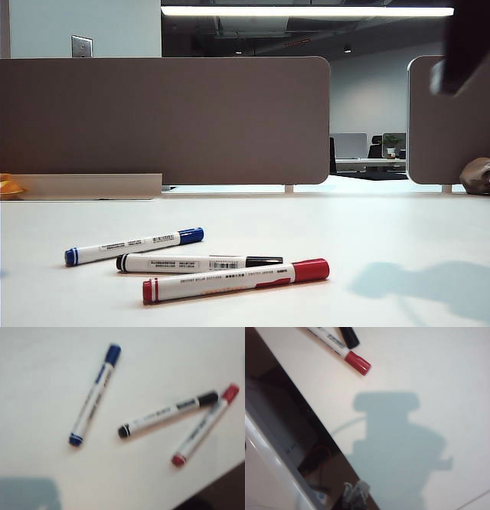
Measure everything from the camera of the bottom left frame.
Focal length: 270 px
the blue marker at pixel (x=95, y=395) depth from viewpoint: 0.321m
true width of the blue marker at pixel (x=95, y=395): 0.017m
